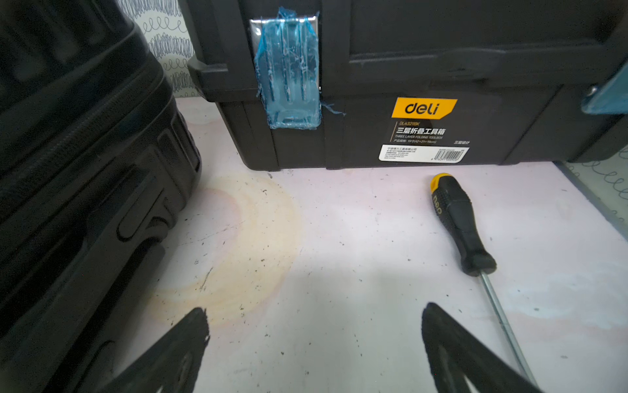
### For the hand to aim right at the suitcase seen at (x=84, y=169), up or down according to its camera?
Up, toward the suitcase seen at (x=84, y=169).

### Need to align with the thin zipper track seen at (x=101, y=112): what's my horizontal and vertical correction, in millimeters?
Slide 116 mm to the left and 71 mm up.

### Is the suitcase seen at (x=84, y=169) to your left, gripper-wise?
yes

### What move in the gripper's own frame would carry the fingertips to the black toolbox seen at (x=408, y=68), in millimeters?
69 mm to the right, 92 mm up and 117 mm forward to get there.

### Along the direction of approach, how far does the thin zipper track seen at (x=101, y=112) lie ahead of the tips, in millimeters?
The thin zipper track seen at (x=101, y=112): 63 mm.

